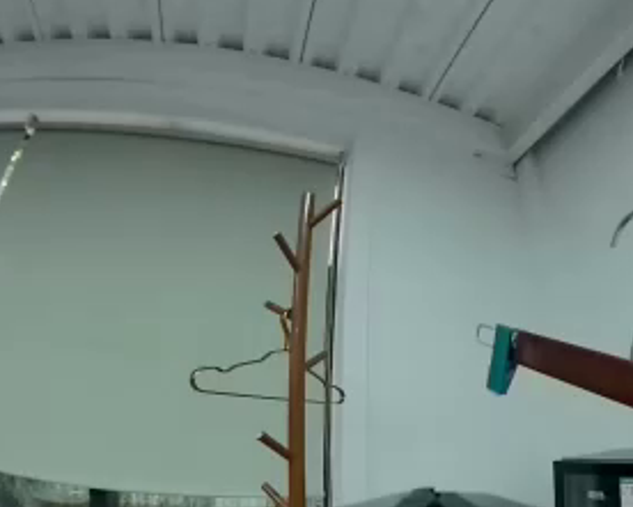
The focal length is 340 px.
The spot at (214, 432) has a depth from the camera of 127.2 centimeters.
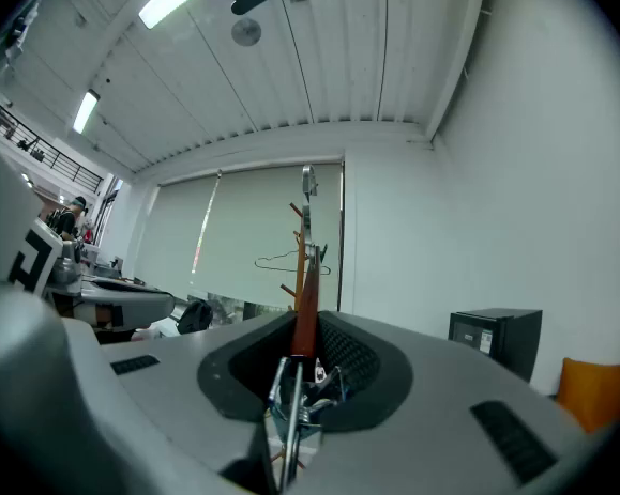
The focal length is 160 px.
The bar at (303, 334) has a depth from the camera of 9.8 centimeters.
